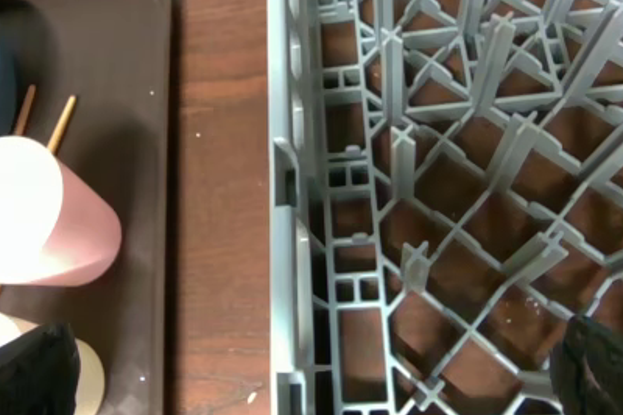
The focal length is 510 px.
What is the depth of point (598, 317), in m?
0.266
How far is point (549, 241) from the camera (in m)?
0.234
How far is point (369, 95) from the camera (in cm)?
32.0
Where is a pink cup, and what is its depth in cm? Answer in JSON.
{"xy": [21, 227], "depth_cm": 24.7}
